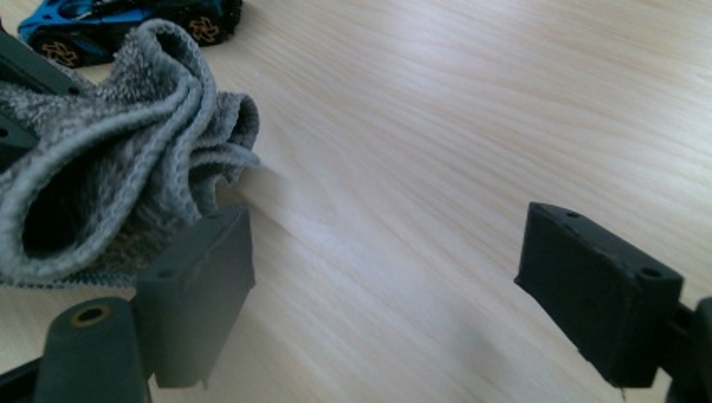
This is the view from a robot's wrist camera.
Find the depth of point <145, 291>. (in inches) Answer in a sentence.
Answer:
In this image, the depth of point <145, 291> is roughly 2.4 inches.
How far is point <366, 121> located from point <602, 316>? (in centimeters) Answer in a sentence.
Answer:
The estimated distance from point <602, 316> to point <366, 121> is 14.0 centimeters.
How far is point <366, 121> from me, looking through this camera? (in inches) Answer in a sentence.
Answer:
Point <366, 121> is at a depth of 7.4 inches.
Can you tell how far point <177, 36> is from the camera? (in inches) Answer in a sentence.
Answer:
From the lens, point <177, 36> is about 4.7 inches away.
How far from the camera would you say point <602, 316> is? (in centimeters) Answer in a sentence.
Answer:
The camera sees point <602, 316> at a depth of 7.1 centimeters.
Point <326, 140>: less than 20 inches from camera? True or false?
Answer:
true
